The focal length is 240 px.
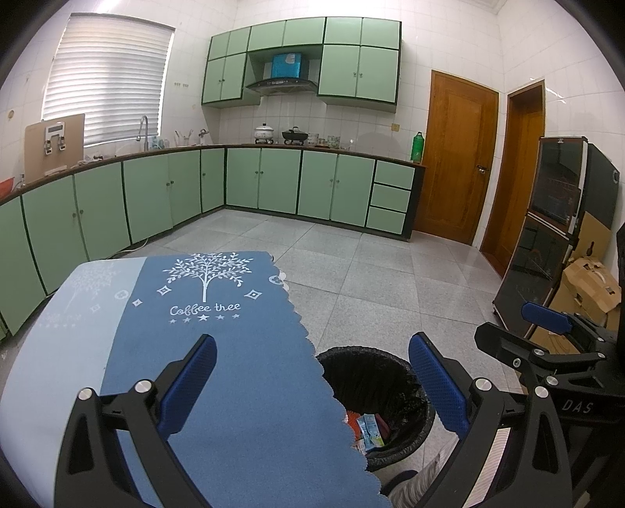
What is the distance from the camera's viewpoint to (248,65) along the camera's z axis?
1976mm

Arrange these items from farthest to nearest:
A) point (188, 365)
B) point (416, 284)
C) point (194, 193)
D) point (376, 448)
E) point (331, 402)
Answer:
point (194, 193), point (416, 284), point (376, 448), point (331, 402), point (188, 365)

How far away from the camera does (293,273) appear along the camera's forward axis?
1.518 meters

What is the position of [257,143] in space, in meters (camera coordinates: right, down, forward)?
(-0.603, -1.321, 2.303)

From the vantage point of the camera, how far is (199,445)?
18.5 centimetres

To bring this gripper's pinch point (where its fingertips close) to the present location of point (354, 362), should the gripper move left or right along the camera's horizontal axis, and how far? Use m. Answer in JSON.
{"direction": "right", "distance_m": 0.114}

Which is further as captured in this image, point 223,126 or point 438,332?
point 223,126

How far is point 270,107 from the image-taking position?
2479 mm

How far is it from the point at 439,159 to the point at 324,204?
1.437m

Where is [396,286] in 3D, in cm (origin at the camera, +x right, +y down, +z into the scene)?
(54.4, 13.2, 149.4)

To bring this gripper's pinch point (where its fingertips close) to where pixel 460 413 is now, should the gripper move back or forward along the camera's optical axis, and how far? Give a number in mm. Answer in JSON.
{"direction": "back", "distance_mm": 72}

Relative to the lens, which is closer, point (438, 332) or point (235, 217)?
point (438, 332)

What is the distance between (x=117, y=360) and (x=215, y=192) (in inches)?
99.44

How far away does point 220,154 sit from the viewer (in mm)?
2307

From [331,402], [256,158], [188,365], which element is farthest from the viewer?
[256,158]

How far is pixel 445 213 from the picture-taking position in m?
2.455

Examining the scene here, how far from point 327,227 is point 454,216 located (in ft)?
5.044

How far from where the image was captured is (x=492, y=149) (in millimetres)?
1940

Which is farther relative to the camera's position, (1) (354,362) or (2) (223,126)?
(2) (223,126)

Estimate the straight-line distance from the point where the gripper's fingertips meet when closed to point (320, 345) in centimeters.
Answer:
92.2

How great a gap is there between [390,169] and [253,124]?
73.40 inches

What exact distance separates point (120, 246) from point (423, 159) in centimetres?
304.0

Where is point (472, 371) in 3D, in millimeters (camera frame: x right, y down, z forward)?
(749, 494, 862)

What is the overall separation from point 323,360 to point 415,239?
6.920 feet

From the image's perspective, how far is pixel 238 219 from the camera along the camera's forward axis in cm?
237.7

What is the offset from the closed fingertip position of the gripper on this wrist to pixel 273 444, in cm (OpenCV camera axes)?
(-4.3, 16.0, 7.5)

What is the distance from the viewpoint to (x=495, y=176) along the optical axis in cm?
199.5
